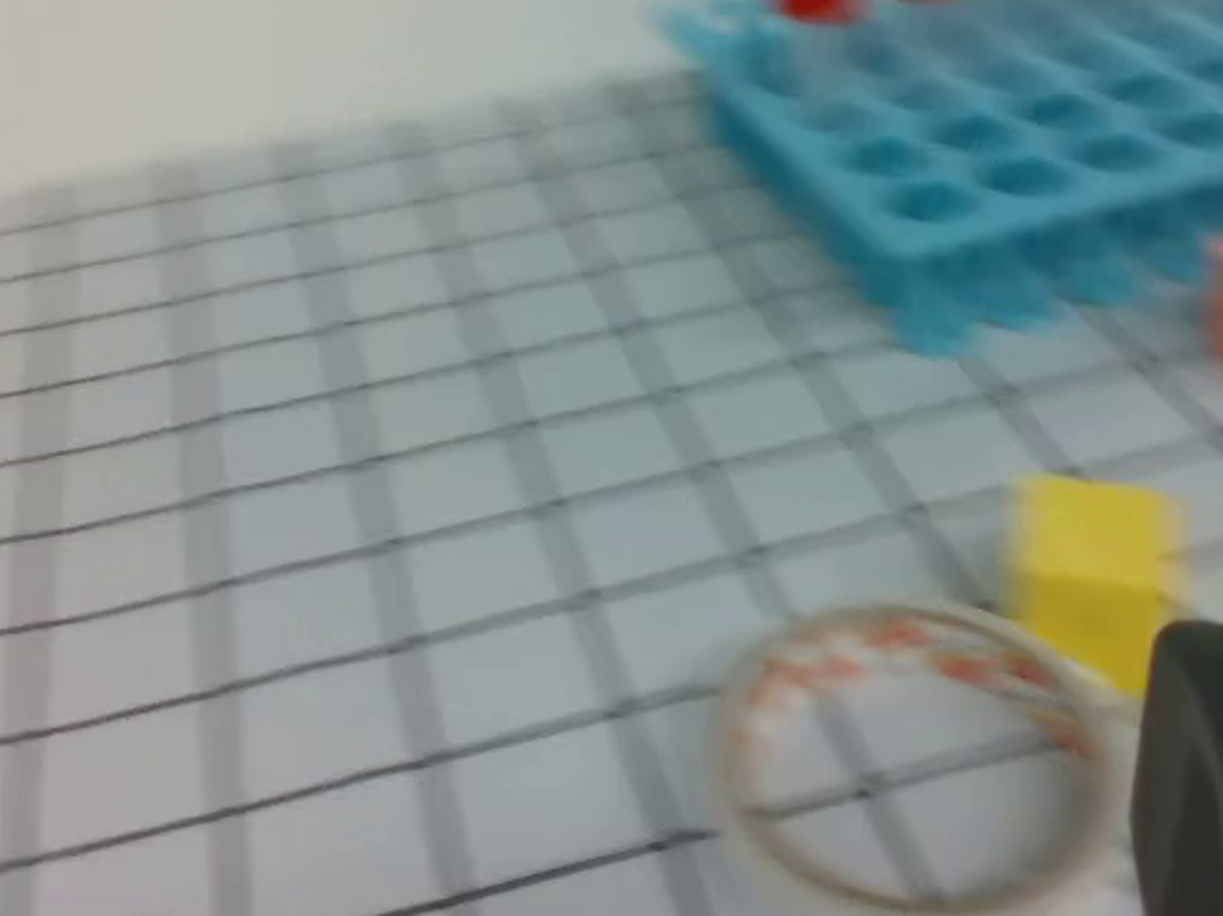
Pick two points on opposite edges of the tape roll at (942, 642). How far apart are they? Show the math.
Real span ≈ 8.7 cm
Opposite edges: (709, 766), (1117, 766)
Span in pixels = 1117 − 709 = 408 px
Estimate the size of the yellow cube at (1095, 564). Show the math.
Real span ≈ 4.3 cm
Opposite edges: (1080, 663), (1108, 487)
Span in pixels = √((1108 − 1080)² + (663 − 487)²) = 178 px
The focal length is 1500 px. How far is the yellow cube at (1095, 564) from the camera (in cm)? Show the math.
Distance from the camera = focal length × real span ÷ span in pixels = 1500 × 4.3 ÷ 178 = 36.2 cm
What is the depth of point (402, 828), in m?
0.341
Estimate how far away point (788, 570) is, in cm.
40.2
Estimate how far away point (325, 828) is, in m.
0.342
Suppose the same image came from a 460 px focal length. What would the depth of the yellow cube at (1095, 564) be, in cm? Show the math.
Distance from the camera = focal length × real span ÷ span in pixels = 460 × 4.3 ÷ 178 = 11.1 cm
